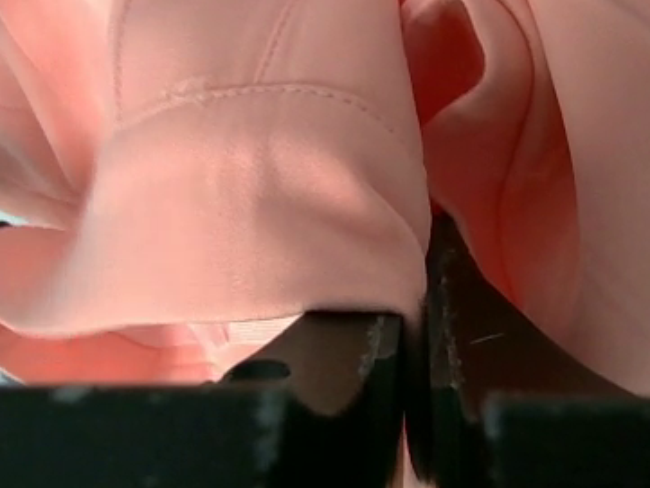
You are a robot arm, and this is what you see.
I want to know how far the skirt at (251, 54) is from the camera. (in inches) 4.7 inches, roughly.
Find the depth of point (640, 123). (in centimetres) Point (640, 123) sits about 13.7 centimetres away.
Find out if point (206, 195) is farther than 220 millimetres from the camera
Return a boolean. False
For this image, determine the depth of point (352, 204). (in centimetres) I'd say 11.9 centimetres.
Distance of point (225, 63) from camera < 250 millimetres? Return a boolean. True
